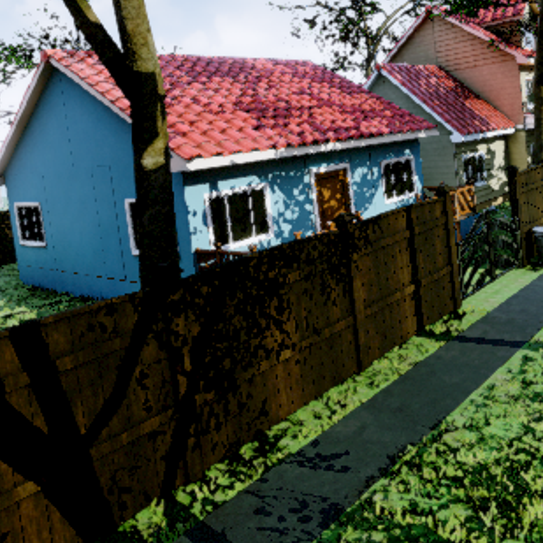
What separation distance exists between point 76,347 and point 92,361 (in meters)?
0.24

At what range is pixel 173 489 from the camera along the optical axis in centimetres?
719

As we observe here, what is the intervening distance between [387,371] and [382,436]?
197cm

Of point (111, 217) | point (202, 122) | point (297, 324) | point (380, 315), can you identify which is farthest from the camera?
point (111, 217)

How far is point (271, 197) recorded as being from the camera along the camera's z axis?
46.7ft

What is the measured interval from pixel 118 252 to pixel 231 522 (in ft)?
31.9

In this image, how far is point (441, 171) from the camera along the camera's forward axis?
71.5ft

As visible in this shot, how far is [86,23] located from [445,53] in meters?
22.5

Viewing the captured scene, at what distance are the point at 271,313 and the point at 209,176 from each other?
18.8 feet

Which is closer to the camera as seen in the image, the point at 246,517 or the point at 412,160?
the point at 246,517

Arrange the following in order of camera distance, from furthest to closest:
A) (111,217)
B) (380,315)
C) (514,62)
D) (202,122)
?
(514,62)
(111,217)
(202,122)
(380,315)

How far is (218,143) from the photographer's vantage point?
1263cm

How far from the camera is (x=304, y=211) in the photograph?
15.1m

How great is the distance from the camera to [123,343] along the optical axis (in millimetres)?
6499

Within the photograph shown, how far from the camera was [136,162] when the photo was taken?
24.7 feet

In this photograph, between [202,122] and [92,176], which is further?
[92,176]

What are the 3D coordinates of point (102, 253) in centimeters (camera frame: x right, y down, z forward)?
(-446, -62, 1571)

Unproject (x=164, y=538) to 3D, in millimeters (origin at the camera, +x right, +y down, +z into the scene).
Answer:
(-1048, 2631, 6423)

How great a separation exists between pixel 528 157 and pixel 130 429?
74.6 feet

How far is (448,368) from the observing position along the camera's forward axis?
366 inches

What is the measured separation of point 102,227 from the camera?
1539 centimetres

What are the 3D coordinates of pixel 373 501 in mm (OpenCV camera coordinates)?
(1136, 2406, 6512)

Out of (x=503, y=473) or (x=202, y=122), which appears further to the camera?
(x=202, y=122)
